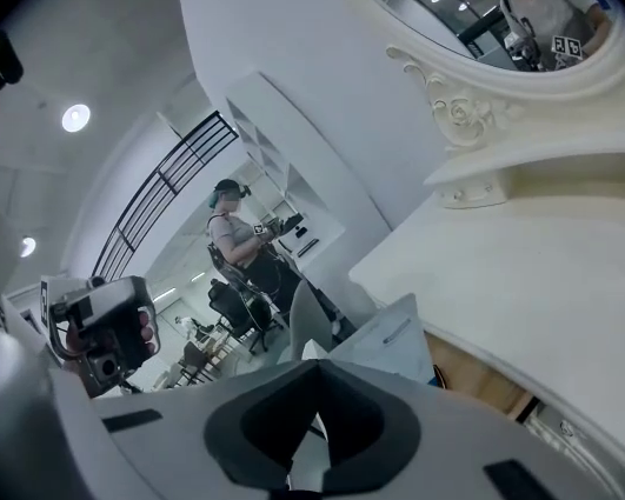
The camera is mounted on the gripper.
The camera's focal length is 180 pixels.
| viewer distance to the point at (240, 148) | 2.8 meters. |
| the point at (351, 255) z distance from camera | 1.1 meters. |
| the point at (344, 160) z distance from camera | 1.0 meters. |
